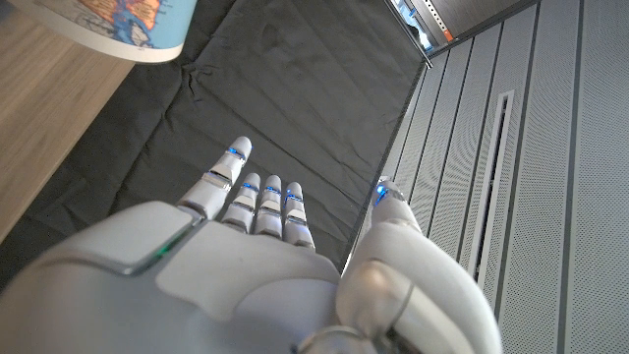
Checking: how far is the map at column 133, row 24 from my camera right now?
About 15.1 cm from the camera.
Taking the spot at column 170, row 56 as the closer one, how much farther is the spot at column 121, row 127?
The spot at column 121, row 127 is 28.2 cm farther back.
I'm trying to tell which is farther from the camera, the spot at column 310, row 199 or the spot at column 121, row 181.
The spot at column 310, row 199, it's more distant.
the depth at the spot at column 401, row 31?
Its depth is about 100.3 cm.
Which is nearest the camera out of the spot at column 100, row 121 and the spot at column 338, row 80?
The spot at column 100, row 121 is in front.
Judging from the image, how far is the map at column 133, row 24 from the spot at column 401, row 31?
Just about 114.4 cm.
what's the real distance the spot at column 121, row 181 to the spot at column 100, row 121
Close to 12.1 cm.
Any idea how far the spot at column 170, row 56 is from the spot at column 310, row 199?
~63.5 cm
